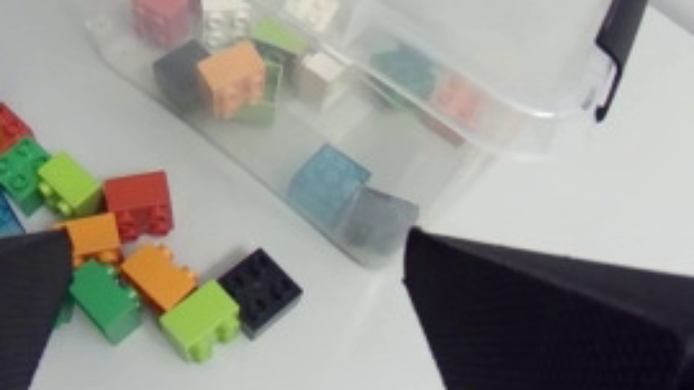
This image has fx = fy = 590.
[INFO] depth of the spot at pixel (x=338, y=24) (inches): 6.3
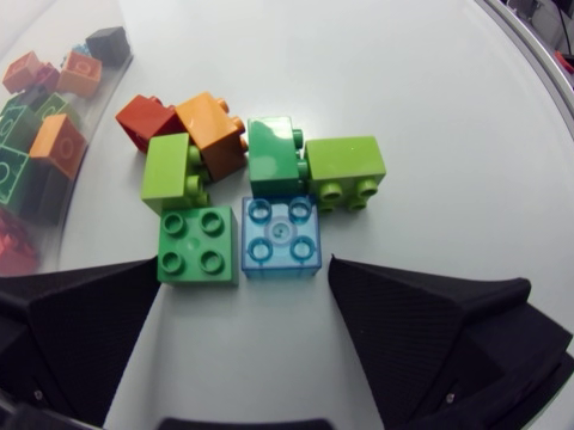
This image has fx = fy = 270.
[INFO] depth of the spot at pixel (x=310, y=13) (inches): 7.8
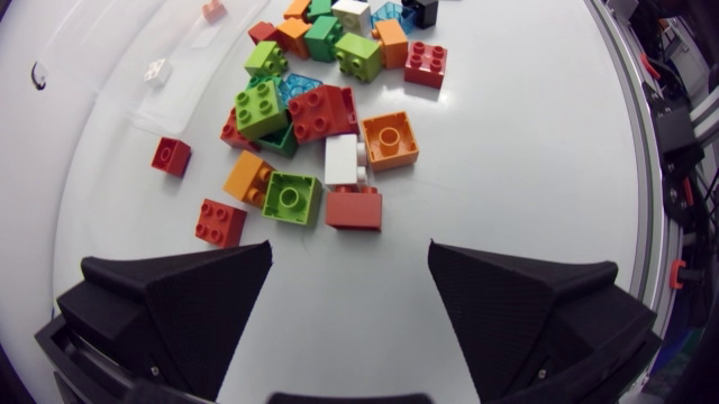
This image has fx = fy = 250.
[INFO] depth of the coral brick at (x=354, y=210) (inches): 5.6
